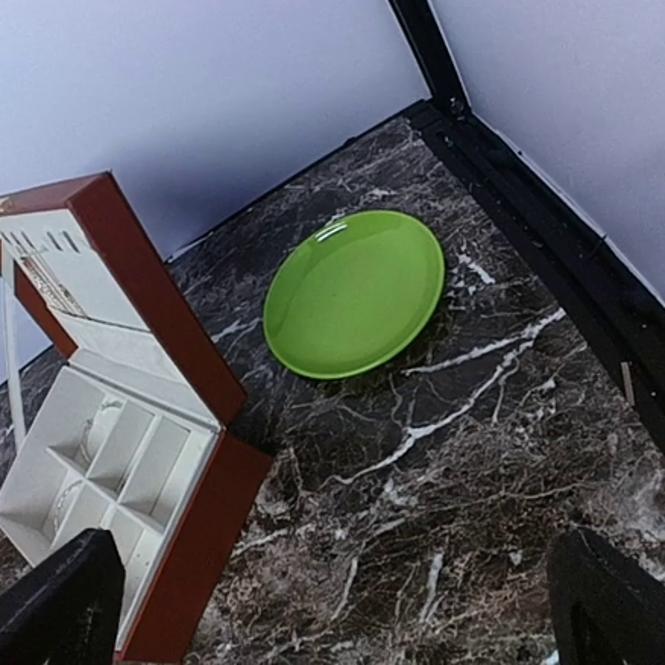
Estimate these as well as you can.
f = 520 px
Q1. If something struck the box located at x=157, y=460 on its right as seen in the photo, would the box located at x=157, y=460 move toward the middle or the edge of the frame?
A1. the edge

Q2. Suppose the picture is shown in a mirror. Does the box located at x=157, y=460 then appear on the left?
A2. no

